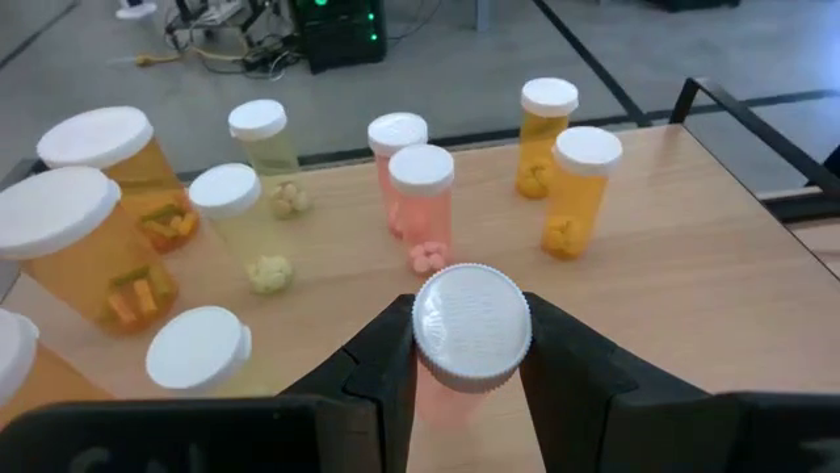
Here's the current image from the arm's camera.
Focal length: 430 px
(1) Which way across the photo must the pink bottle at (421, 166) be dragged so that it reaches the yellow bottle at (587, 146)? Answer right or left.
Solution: right
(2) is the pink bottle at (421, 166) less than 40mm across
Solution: Yes.
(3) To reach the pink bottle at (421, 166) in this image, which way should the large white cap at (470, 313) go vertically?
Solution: up
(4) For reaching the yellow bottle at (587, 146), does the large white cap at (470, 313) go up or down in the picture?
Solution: up
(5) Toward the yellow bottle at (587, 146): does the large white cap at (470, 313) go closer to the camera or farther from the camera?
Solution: farther
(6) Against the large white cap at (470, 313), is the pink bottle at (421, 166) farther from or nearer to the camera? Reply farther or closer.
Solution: farther
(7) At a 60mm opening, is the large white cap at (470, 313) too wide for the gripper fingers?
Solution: No.
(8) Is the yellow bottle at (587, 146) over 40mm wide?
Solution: No.
